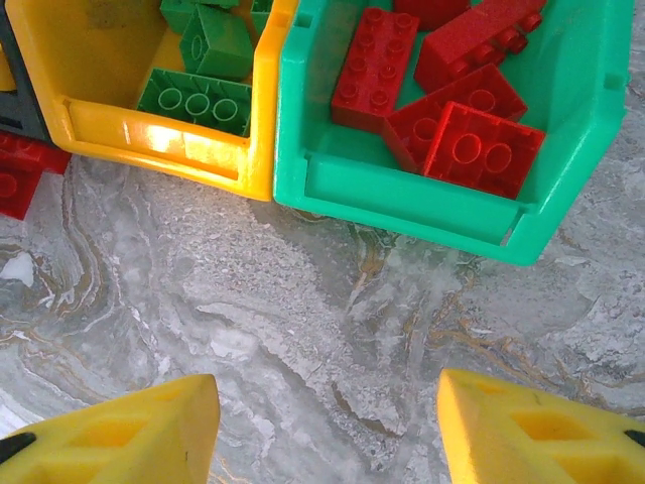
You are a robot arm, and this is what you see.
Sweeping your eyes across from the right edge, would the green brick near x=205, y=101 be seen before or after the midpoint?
after
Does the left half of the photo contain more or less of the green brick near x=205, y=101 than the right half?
more
